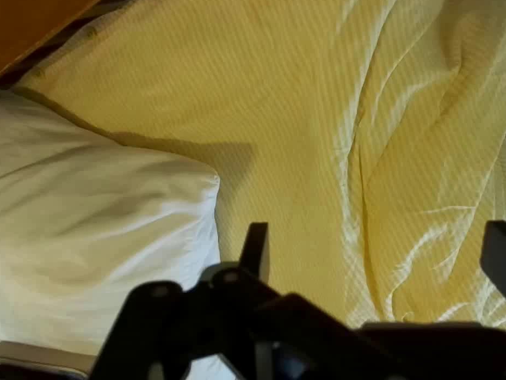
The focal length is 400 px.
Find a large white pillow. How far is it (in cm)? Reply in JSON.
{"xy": [85, 210], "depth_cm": 45.9}
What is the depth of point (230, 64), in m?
0.465
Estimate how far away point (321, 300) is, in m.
0.568
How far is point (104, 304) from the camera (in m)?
0.498
